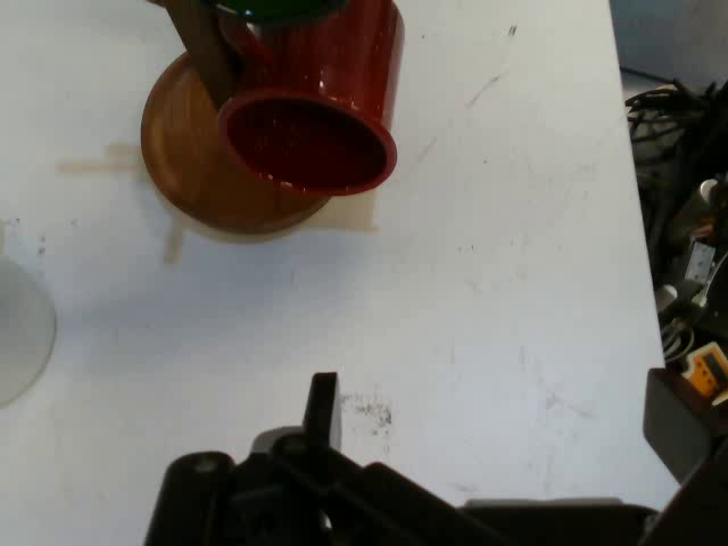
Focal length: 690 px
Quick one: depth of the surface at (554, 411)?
41.2 cm
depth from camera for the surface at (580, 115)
47.0 cm
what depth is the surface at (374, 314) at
44.0 cm
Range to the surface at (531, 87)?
47.9 cm
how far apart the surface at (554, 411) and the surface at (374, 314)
12.3 cm
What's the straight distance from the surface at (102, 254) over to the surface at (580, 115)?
33.7 cm
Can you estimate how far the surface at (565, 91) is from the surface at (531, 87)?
2.3 cm
